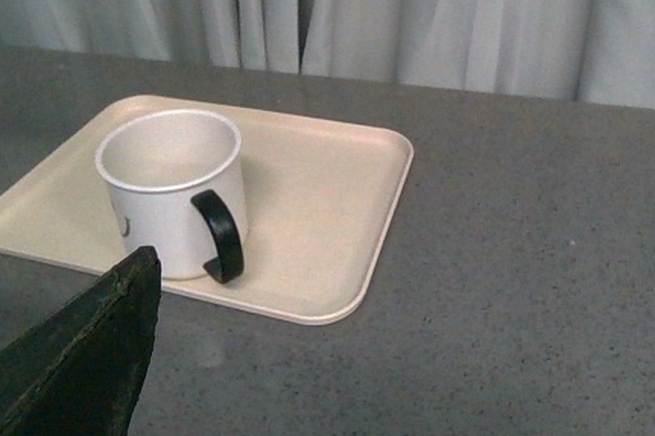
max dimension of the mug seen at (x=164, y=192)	120 millimetres
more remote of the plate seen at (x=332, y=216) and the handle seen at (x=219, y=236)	the plate
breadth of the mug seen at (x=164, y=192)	84 millimetres
